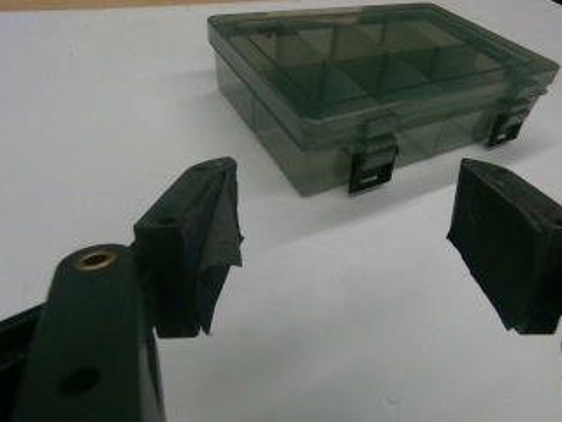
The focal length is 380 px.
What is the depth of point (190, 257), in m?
0.078
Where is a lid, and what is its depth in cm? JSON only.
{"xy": [338, 80], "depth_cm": 21.0}
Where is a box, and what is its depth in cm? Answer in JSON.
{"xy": [366, 99], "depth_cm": 19.1}
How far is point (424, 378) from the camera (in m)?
0.145
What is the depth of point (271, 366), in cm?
13.9
